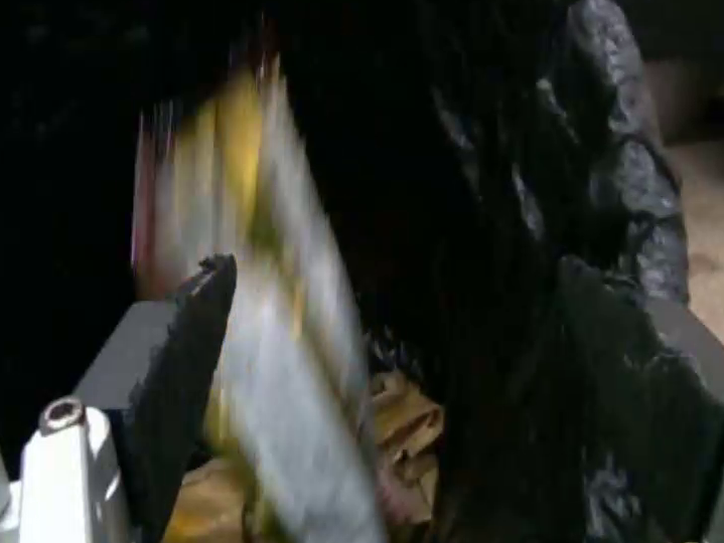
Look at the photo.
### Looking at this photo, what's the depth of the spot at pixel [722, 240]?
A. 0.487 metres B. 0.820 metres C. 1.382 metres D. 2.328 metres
B.

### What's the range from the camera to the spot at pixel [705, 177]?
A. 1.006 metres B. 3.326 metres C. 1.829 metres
A.

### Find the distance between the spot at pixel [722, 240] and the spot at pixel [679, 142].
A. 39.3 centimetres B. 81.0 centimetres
A.

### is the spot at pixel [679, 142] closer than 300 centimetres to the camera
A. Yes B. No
A.

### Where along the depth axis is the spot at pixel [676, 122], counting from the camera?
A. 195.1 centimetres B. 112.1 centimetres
B.

